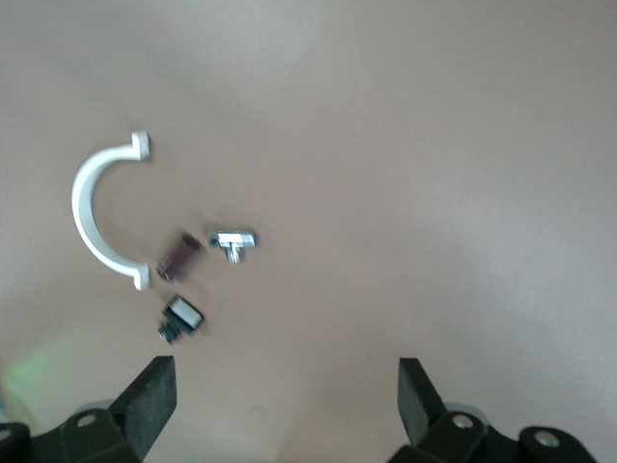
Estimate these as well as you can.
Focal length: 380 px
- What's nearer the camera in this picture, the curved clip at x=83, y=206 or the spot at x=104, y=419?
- the spot at x=104, y=419
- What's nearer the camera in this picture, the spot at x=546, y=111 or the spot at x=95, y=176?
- the spot at x=546, y=111
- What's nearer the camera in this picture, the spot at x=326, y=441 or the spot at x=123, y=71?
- the spot at x=123, y=71
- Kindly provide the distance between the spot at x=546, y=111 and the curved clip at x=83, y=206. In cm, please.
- roughly 57.1 cm
